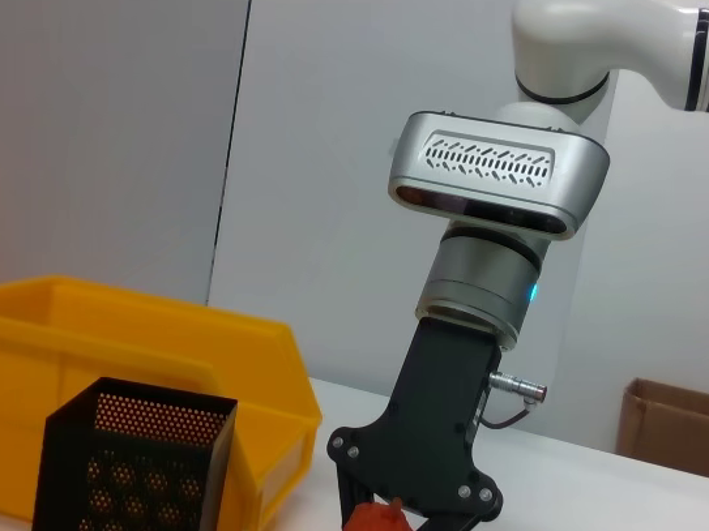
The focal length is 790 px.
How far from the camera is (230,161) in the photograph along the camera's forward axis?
2.992 feet

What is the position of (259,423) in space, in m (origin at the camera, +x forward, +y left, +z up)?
(0.542, 0.065, -0.108)

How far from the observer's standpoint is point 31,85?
0.586m

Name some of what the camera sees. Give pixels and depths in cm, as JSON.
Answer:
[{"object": "cardboard box", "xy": [699, 429], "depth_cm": 238.7}]

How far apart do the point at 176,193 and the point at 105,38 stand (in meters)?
0.196

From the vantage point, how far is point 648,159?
8.552 ft

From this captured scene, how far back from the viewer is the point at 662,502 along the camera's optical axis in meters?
0.675

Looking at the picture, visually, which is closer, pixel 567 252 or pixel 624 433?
pixel 567 252

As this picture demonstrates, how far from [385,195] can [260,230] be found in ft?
0.497

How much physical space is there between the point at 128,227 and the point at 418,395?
42.8 cm

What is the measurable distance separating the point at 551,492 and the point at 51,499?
440mm

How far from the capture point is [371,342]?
88.9 centimetres

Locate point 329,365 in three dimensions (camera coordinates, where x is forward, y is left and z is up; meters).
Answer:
(0.901, 0.028, -0.115)

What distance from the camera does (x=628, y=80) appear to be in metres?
2.608

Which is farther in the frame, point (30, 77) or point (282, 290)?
point (282, 290)

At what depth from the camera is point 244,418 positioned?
545 millimetres

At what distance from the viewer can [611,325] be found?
270.2 centimetres

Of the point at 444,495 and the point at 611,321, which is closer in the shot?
the point at 444,495
